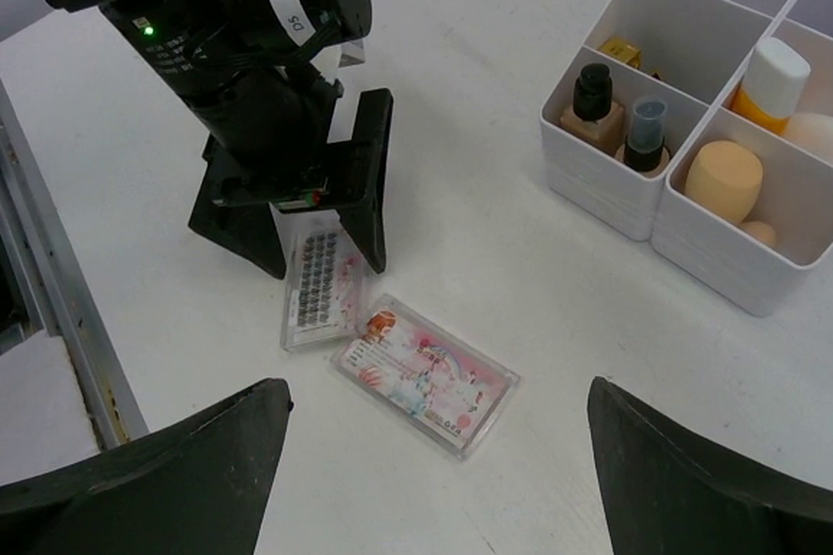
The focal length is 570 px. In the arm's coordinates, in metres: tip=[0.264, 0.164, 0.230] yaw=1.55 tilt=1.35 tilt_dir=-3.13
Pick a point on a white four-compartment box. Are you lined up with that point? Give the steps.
White four-compartment box: pixel (696, 28)
Where the gripper would land, going straight down: (505, 513)
Offset right in the picture ≈ 0.134 m
Offset up in the picture ≈ 0.269 m
Picture right, in the arm's axes = (cos(yaw), sin(yaw)) = (cos(1.55), sin(1.55)) = (0.021, 1.000)
Picture up, in the arm's axes = (-sin(yaw), cos(yaw)) = (-1.000, 0.021)
Move = offset right × picture right + offset up × picture up = 0.134 × (0.021, 1.000) + 0.269 × (-1.000, 0.021) = (-0.266, 0.140) m
New position = tip + move = (0.264, 0.164) + (-0.266, 0.140) = (-0.002, 0.304) m
Length of the move = √((-0.266)² + 0.140²) = 0.301 m
Lined up (within 0.02 m)? 0.301 ≥ 0.02, so no
